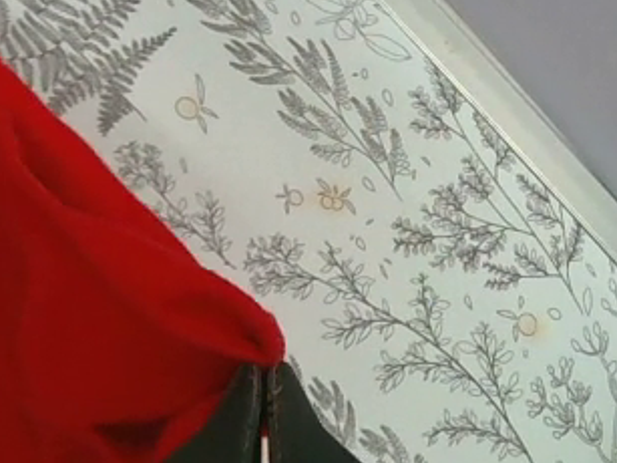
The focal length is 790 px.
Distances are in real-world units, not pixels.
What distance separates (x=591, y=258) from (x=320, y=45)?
0.471 feet

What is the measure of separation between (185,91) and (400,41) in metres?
0.09

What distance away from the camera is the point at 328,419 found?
290mm

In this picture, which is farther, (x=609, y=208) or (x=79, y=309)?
(x=609, y=208)

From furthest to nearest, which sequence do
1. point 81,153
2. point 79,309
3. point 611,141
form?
point 611,141, point 81,153, point 79,309

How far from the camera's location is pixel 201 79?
0.974ft

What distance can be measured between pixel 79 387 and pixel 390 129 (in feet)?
0.52

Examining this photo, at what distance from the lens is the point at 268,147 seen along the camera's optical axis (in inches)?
11.83

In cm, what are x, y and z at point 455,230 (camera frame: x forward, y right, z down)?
(31.9, 5.8, 0.0)

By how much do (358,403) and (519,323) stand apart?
0.08 meters

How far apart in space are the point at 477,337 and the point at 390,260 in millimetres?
47

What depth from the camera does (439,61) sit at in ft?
1.09

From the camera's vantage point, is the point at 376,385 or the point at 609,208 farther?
the point at 609,208

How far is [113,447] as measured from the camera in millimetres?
235

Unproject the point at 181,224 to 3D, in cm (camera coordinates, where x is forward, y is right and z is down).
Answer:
(28.6, -4.6, -0.2)

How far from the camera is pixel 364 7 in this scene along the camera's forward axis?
1.062 ft

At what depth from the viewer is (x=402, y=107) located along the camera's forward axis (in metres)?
0.32

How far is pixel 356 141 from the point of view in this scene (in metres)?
0.31

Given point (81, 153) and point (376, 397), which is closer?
point (81, 153)

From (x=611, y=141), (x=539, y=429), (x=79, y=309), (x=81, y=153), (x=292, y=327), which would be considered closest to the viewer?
(x=79, y=309)

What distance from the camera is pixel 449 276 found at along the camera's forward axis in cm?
31.5

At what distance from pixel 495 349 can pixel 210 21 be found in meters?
0.17

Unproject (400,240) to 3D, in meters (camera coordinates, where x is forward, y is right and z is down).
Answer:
(0.311, 0.036, 0.004)
